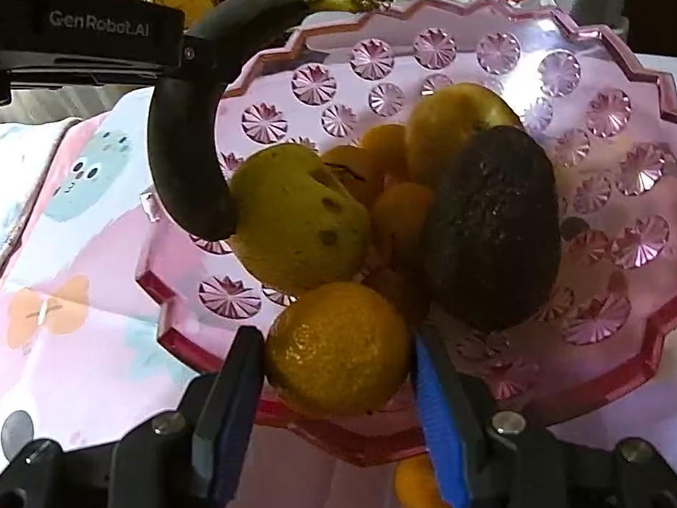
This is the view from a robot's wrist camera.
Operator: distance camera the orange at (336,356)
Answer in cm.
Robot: 10.5 cm or so.
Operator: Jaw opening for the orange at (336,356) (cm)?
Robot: The orange at (336,356): about 3.8 cm.
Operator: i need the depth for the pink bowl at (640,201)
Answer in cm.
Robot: About 16.7 cm from the camera.
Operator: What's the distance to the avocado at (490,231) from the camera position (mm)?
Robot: Around 139 mm.
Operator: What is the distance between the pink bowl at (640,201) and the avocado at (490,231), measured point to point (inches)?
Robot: I'd say 3.6 in.
